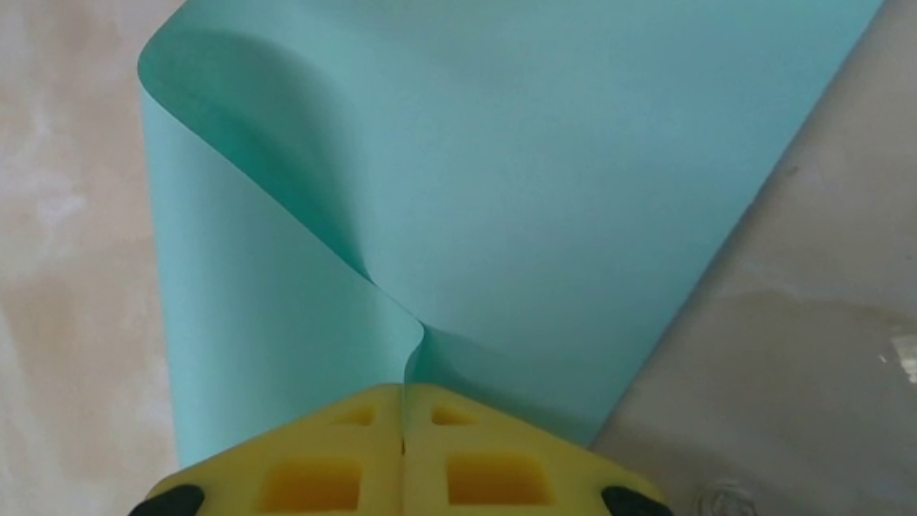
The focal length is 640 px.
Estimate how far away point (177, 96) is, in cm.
11.9
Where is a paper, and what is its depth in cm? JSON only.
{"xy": [523, 104], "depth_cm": 9.2}
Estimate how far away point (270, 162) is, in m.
0.11
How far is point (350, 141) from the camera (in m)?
0.10
